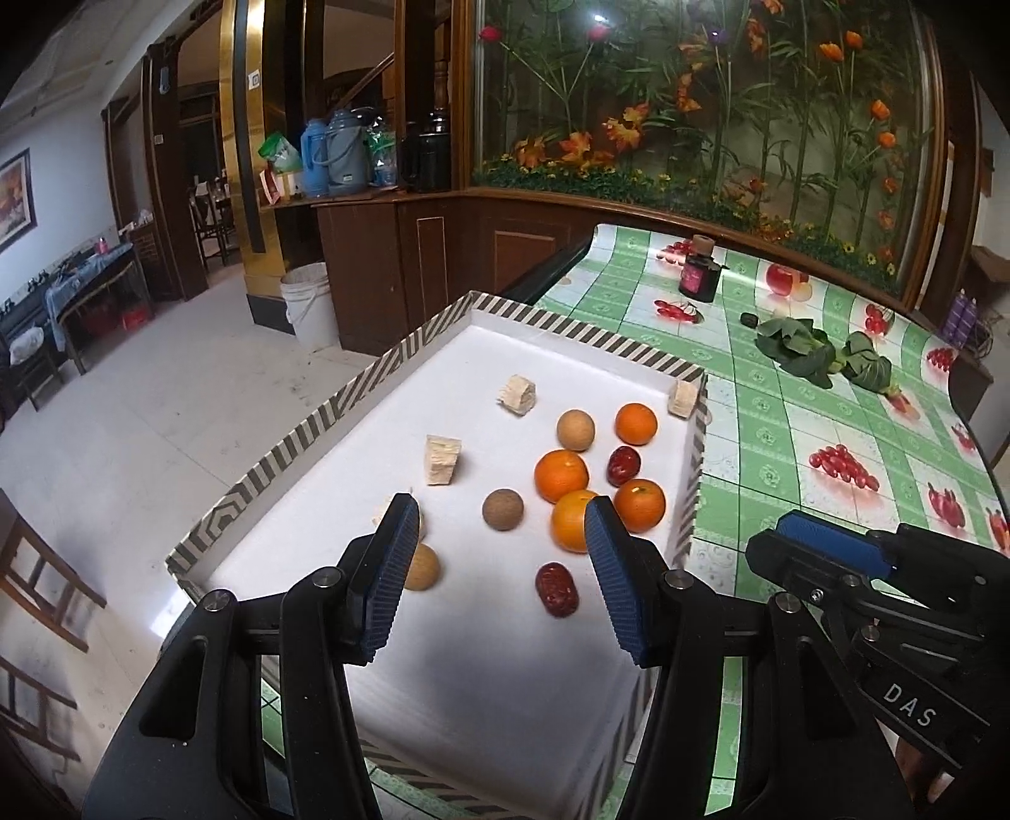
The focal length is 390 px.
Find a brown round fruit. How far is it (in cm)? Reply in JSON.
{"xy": [504, 509], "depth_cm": 20.3}
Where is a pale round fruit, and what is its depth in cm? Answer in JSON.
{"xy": [575, 431], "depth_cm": 24.9}
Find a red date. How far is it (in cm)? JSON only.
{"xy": [557, 588], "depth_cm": 17.3}
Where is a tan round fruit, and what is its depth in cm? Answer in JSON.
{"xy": [421, 568], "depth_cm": 17.5}
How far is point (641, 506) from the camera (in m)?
0.20
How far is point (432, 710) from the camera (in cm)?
13.4
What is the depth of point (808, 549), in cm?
10.0
